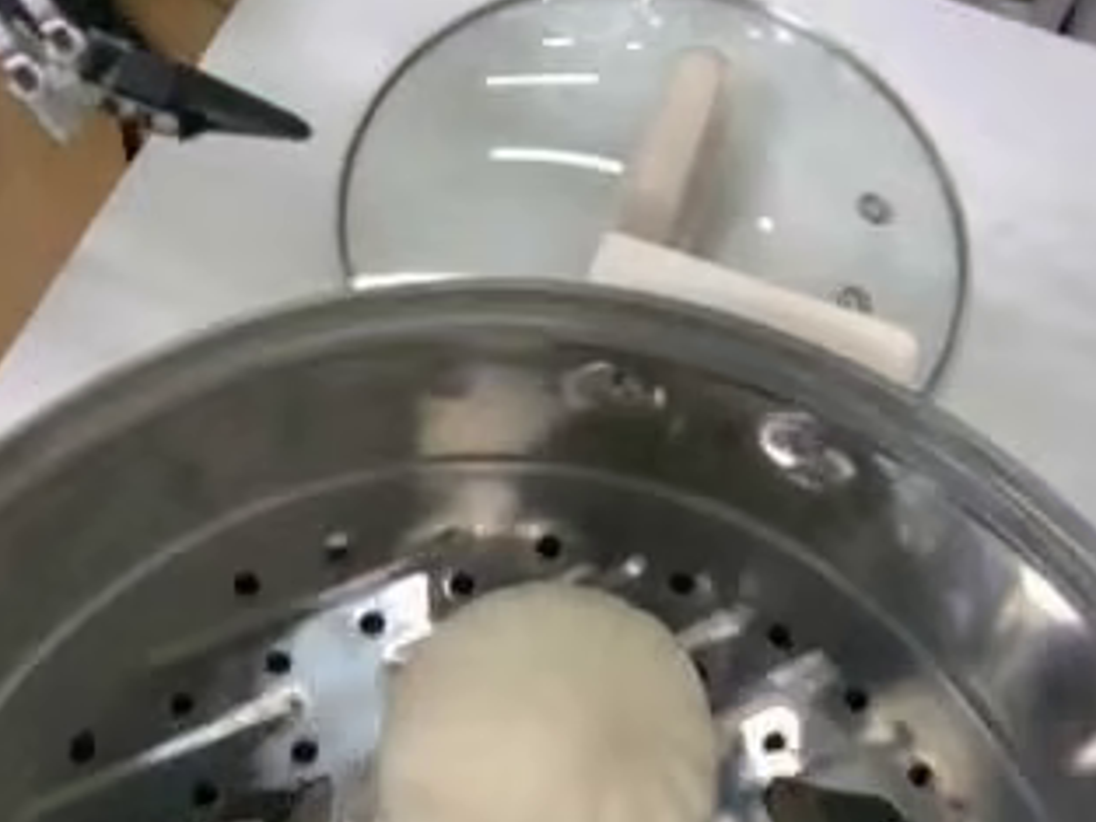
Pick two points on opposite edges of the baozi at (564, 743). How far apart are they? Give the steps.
True size: about 7.4 cm
Edge pixels: (379, 743), (719, 743)
Size in the image = 719 - 379 = 340 px
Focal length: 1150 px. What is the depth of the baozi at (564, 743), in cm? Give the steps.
Distance = focal length * true size / size in the image = 1150 * 7.4 / 340 = 25.0 cm
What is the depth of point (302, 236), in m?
0.51
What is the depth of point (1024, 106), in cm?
56.4
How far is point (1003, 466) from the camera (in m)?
0.23
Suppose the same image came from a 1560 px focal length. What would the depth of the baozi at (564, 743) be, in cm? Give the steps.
Distance = focal length * true size / size in the image = 1560 * 7.4 / 340 = 34.0 cm
